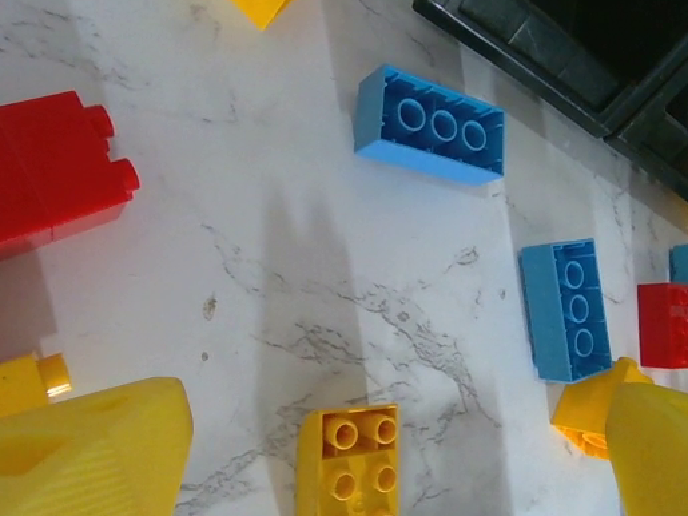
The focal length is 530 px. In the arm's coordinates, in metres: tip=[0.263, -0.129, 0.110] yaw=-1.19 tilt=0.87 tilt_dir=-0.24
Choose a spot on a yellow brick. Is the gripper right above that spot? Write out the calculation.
Yellow brick: pixel (346, 481)
Going straight down, the gripper lands at: (232, 368)
Gap right in the image ≈ 0.034 m
Gap up in the image ≈ -0.036 m
Image right, in the arm's axes = (cos(yaw), sin(yaw)) = (cos(-1.19), sin(-1.19)) = (0.372, -0.928)
Image up, in the arm's axes = (-sin(yaw), cos(yaw)) = (0.928, 0.372)
Move = gap right × image right + gap up × image up = 0.034 × (0.372, -0.928) + (-0.036) × (0.928, 0.372) = (-0.021, -0.045) m
Goal = tip + move = (0.263, -0.129) + (-0.021, -0.045) = (0.242, -0.174) m
Length of the move = √((-0.021)² + (-0.045)²) = 0.050 m
Lined up (within 0.02 m)? 0.050 ≥ 0.02, so no
